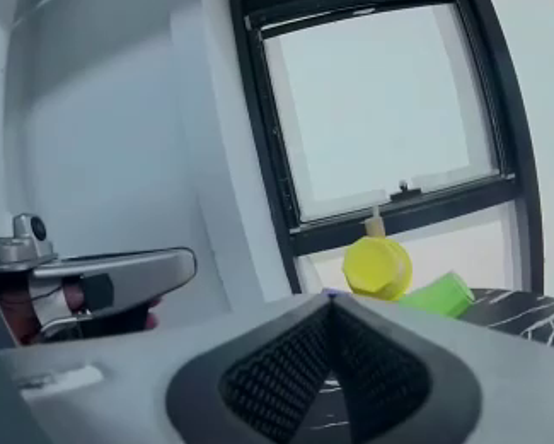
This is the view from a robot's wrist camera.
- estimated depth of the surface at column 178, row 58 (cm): 54
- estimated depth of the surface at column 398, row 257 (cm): 21
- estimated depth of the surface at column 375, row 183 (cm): 88
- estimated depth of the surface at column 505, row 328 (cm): 40
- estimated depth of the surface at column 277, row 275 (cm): 78
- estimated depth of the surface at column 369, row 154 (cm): 85
